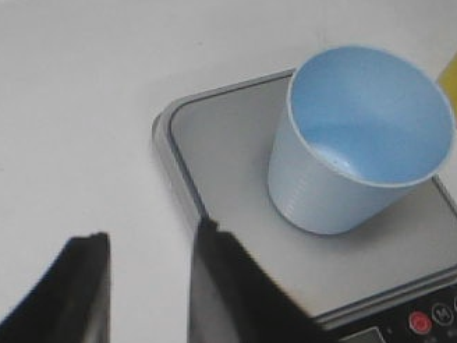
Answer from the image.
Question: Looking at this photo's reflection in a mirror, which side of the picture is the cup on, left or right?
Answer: left

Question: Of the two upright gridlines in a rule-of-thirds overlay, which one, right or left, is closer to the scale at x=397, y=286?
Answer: right

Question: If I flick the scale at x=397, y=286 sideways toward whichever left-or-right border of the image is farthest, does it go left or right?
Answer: left

